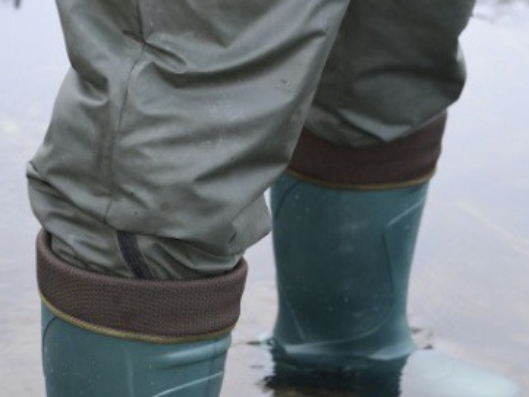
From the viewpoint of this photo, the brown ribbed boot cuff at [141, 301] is 5.7 ft away.
